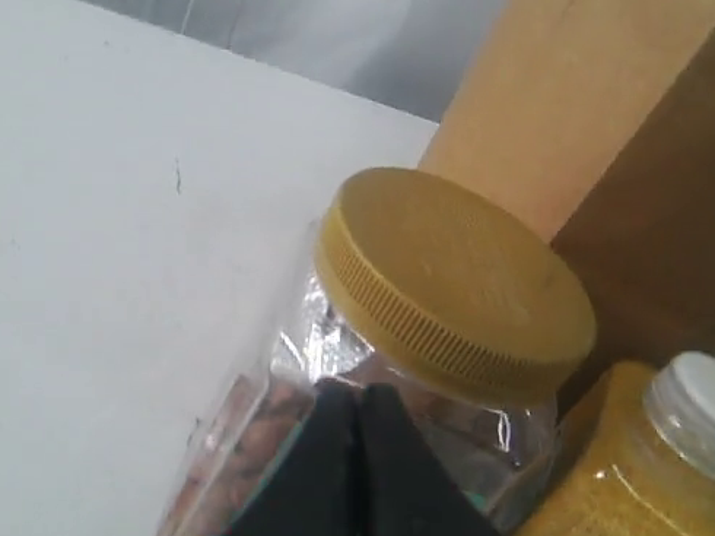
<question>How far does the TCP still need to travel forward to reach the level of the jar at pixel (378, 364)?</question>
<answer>About 7.1 centimetres.</answer>
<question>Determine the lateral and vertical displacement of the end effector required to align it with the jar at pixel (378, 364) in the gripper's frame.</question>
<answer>Right by 0.7 centimetres / down by 2.7 centimetres.</answer>
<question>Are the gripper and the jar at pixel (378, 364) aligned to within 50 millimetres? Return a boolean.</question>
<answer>True</answer>
